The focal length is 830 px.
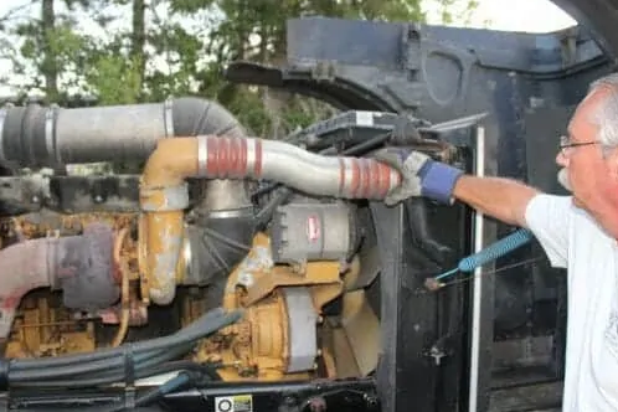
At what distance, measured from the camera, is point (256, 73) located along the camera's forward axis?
14.8 feet

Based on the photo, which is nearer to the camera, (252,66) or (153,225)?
(153,225)

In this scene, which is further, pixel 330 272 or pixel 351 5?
pixel 351 5

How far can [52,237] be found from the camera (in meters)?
2.82

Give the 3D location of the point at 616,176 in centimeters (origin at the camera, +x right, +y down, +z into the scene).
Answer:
(65, -6, 174)

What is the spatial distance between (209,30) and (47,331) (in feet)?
27.4

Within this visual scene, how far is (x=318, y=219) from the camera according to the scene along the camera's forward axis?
2.79m

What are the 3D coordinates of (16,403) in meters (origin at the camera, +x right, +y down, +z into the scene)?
(-0.89, 0.60, 2.54)

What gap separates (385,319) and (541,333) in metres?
0.95

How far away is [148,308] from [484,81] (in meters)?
2.13

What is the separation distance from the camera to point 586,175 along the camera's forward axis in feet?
5.92

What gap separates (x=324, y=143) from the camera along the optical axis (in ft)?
10.2

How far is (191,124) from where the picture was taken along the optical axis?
289 centimetres

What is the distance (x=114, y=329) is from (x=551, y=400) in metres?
1.66

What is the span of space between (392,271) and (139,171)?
6.06ft

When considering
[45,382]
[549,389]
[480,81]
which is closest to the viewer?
[45,382]

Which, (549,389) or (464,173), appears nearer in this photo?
(464,173)

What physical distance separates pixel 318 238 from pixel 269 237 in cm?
20

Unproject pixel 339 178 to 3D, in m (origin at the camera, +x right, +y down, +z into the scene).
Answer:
(0.10, -0.09, 2.64)

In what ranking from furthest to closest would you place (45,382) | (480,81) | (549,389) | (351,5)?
(351,5) > (480,81) > (549,389) > (45,382)

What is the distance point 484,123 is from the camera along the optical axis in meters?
2.69

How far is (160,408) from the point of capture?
263cm

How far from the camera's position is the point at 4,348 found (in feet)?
9.09
